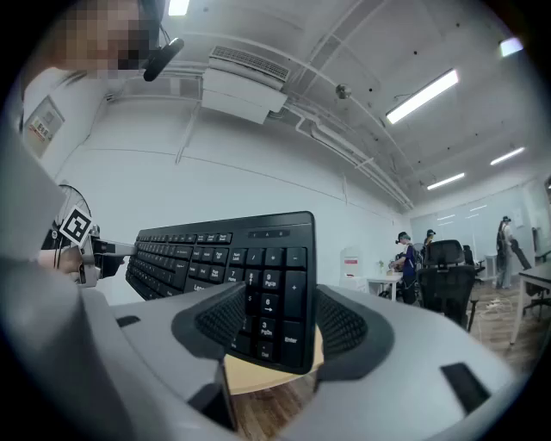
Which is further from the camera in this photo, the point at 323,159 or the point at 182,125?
the point at 323,159

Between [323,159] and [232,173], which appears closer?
[232,173]

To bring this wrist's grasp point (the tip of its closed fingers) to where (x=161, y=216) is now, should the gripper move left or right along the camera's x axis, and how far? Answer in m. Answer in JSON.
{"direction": "left", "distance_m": 1.087}

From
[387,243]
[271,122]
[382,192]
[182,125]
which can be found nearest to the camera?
[182,125]

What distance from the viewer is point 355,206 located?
2302 millimetres

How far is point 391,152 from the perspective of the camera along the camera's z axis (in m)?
2.550

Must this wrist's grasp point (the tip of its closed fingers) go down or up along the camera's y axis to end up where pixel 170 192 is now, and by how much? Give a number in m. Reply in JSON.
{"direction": "up", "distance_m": 0.340}

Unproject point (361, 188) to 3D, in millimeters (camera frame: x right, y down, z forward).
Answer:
(1868, -742, 2577)

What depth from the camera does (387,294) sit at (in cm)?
192.7

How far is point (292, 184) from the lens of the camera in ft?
5.657

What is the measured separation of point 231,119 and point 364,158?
2.233 metres

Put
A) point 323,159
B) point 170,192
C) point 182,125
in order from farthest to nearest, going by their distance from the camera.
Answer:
point 323,159 > point 182,125 > point 170,192

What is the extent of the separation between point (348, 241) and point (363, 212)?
904mm

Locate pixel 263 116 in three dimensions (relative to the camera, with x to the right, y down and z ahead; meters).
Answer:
(-0.189, -1.356, 1.416)

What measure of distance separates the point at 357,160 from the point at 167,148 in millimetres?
2780

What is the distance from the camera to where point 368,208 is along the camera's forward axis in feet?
8.346

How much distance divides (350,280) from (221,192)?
6.421ft

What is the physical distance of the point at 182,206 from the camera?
109.8cm

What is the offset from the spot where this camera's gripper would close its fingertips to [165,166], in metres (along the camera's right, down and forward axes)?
(-1.187, -0.637, 0.970)

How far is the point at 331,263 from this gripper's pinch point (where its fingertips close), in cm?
186.0

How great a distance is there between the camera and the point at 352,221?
7.013 ft

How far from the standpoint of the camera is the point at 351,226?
82.79 inches

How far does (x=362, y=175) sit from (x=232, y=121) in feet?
9.762

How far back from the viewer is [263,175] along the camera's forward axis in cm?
156.0

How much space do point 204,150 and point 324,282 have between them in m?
2.238

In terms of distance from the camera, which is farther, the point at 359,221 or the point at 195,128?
the point at 359,221

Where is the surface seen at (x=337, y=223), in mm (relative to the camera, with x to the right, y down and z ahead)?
(934, 35, 1941)
